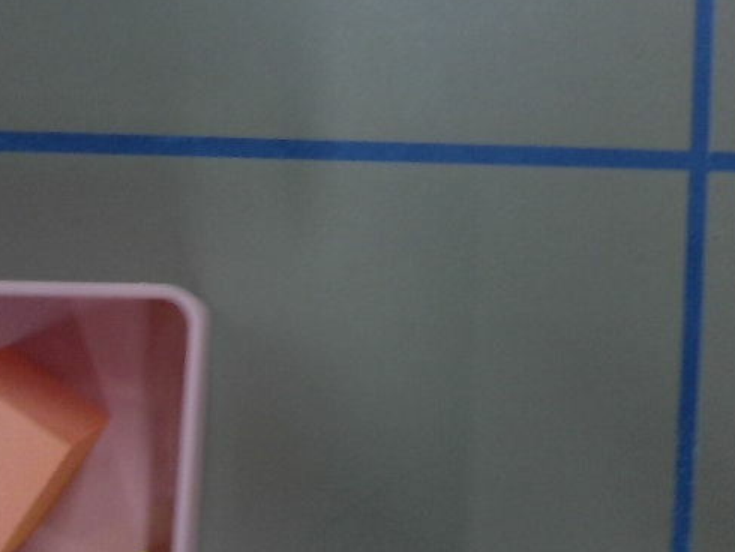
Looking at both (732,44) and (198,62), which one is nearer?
(198,62)

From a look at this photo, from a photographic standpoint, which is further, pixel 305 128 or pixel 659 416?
pixel 659 416

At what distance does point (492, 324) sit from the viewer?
0.358m

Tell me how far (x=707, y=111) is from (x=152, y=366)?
312 mm

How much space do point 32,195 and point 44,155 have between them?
2.1 cm

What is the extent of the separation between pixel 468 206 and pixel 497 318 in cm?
5.9

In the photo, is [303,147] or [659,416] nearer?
[303,147]

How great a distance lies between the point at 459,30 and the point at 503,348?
164 mm

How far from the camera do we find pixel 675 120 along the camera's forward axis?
36.4 cm

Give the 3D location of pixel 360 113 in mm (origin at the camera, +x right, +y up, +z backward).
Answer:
(-3, 82, -347)

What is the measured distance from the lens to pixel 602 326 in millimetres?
364

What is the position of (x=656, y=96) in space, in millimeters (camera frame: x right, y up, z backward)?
(149, 93, -363)

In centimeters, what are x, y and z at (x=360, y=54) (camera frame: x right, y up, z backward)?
(-0.3, 11.2, -34.6)

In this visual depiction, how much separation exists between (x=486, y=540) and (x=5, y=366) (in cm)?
24.8

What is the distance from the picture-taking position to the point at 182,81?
1.104 ft

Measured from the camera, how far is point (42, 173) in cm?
33.1

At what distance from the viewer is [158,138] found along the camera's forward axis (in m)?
0.336

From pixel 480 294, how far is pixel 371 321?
0.057 metres

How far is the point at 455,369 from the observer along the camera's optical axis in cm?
35.7

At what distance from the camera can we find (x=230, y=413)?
346 mm

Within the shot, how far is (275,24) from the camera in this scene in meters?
0.340
